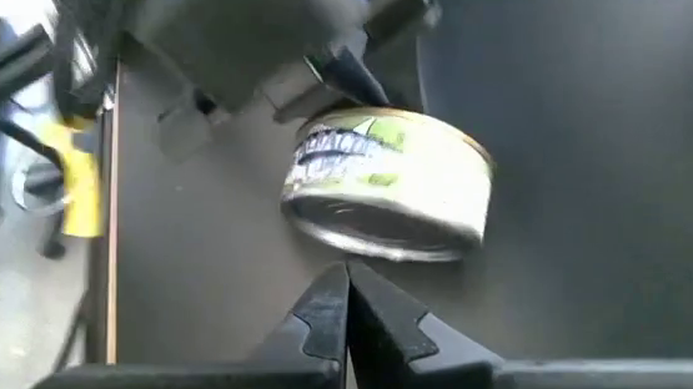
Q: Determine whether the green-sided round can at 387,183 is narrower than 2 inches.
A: nope
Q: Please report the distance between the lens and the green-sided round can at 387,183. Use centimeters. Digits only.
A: 14.7
